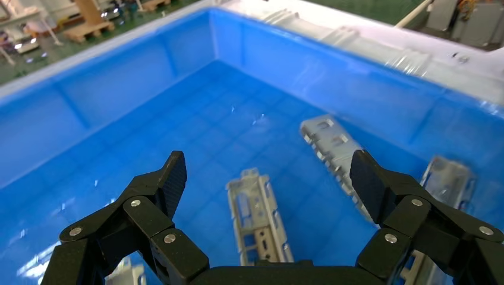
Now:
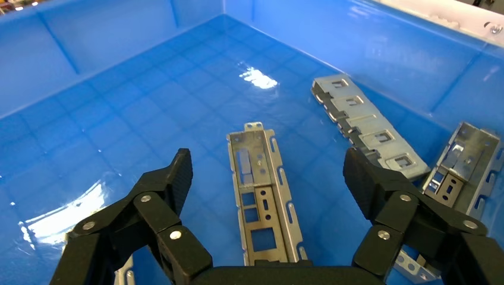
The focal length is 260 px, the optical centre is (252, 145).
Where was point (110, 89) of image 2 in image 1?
[117, 141]
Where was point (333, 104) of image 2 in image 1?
[319, 145]
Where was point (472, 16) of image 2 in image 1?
[441, 49]
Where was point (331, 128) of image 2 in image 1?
[319, 168]
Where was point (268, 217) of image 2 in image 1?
[268, 256]
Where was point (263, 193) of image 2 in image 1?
[262, 234]
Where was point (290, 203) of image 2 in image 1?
[286, 244]
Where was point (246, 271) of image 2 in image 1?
on the gripper
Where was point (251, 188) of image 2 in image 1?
[251, 230]
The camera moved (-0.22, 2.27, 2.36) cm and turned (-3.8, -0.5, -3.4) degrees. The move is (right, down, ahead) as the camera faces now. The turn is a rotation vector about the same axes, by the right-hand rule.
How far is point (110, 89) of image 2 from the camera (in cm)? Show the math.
Same point in image 1: (117, 141)
Lens distortion: small
With the camera's turn undone = (117, 141) rotated by (3.8, 0.5, 3.4) degrees = (120, 116)
Shift in y = 116 − 89 = 27 px
Pixels from centre = 116 − 145 = -29 px
Depth = (focal length × move down − pixels from centre × move ahead) / shift = (260 × 2.27 − (-29) × 2.36) / 27 = (590.2 − (-68.44)) / 27 = 658.64 / 27 = 24.4 cm
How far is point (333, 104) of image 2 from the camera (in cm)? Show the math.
Same point in image 1: (319, 145)
Lens distortion: small
With the camera's turn undone = (319, 145) rotated by (3.8, 0.5, 3.4) degrees = (322, 132)
Shift in y = 132 − 104 = 28 px
Pixels from centre = 132 − 145 = -13 px
Depth = (focal length × move down − pixels from centre × move ahead) / shift = (260 × 2.27 − (-13) × 2.36) / 28 = (590.2 − (-30.68)) / 28 = 620.88 / 28 = 22.2 cm
